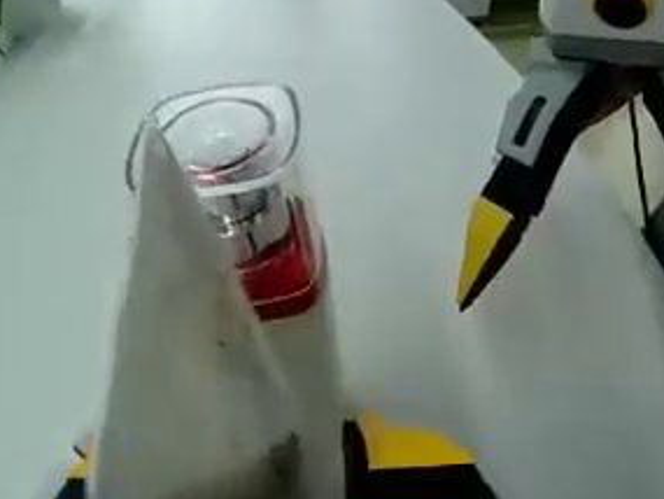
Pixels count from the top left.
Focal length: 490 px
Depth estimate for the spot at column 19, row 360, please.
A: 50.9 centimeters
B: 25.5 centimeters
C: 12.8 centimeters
B

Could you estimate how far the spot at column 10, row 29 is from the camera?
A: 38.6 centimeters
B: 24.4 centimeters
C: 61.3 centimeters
C

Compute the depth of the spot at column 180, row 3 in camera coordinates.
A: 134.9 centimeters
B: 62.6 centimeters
B

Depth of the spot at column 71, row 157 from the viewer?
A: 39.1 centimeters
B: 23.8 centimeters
A

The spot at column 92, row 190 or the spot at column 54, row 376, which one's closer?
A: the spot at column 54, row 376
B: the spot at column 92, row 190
A

